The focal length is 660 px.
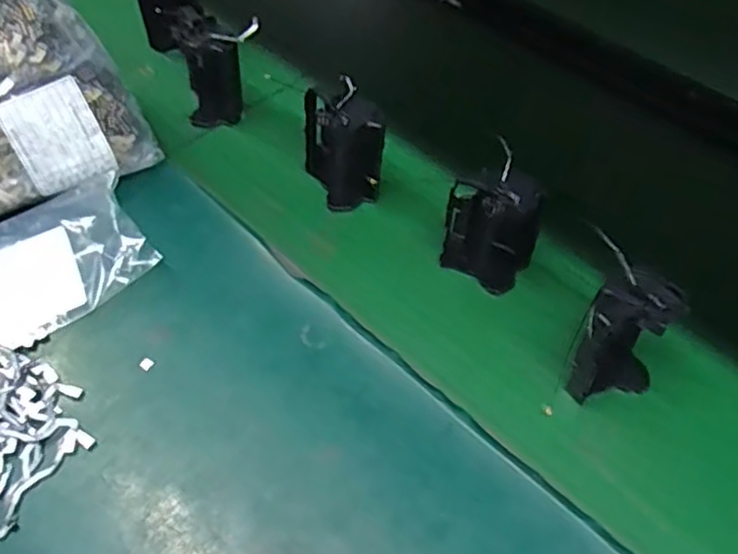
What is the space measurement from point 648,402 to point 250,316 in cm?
22.4

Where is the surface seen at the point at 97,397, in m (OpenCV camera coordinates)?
(-0.144, 0.064, 0.352)

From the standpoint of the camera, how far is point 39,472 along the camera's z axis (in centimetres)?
33.0

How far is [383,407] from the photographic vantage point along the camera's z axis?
1.137 ft

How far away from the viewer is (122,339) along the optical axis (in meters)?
0.37

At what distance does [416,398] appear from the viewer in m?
0.35

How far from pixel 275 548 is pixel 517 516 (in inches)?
4.50

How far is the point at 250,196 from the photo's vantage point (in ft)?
1.42

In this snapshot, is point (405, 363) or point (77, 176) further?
point (77, 176)

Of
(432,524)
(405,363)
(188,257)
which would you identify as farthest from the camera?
(188,257)

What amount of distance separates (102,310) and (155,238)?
53 millimetres

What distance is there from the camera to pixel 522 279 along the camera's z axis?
0.41 metres

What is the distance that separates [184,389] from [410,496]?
133mm

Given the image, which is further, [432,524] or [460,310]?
[460,310]

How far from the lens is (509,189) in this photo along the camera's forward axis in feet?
1.20

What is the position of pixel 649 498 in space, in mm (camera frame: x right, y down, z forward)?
(141, 111, 334)

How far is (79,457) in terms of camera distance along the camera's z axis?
334 millimetres

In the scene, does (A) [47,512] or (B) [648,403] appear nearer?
(A) [47,512]

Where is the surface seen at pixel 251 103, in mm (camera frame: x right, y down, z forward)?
(-89, -130, 499)

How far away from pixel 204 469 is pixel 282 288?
109 mm

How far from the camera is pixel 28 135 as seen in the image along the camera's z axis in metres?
0.38

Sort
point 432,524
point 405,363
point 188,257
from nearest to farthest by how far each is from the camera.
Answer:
1. point 432,524
2. point 405,363
3. point 188,257

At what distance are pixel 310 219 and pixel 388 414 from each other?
0.473 ft
